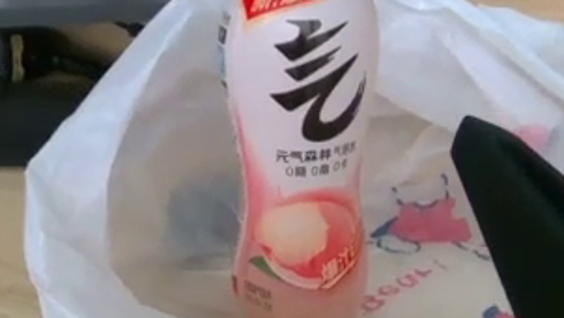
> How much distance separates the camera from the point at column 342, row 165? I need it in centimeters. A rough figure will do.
Looks like 27 centimeters.
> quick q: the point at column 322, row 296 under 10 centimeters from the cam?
No.
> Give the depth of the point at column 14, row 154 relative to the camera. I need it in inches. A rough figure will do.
Close to 19 inches.
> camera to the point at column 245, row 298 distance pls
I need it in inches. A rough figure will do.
It's about 12 inches away.
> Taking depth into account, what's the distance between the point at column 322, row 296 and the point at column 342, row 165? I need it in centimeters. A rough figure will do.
7 centimeters or so.
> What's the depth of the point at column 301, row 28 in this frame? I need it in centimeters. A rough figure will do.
Maybe 24 centimeters.
